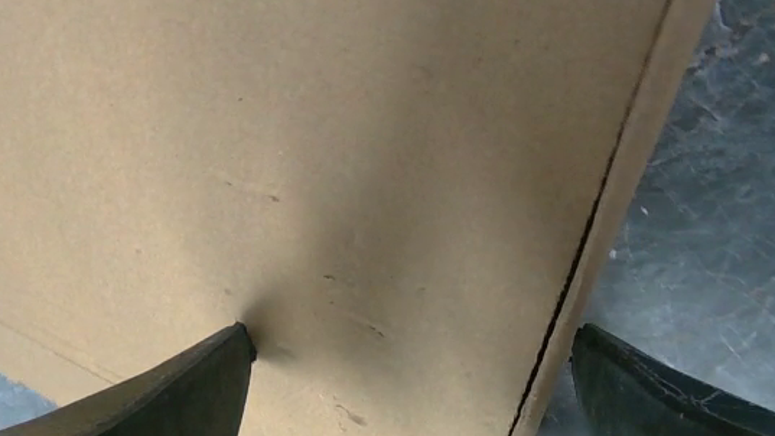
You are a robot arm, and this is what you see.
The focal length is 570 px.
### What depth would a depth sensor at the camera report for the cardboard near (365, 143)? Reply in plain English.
Seen from the camera, the cardboard lies at a depth of 13.3 centimeters.

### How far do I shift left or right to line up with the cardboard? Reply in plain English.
In the left-right direction, the cardboard is displaced from the claw by 1.0 centimeters to the left.

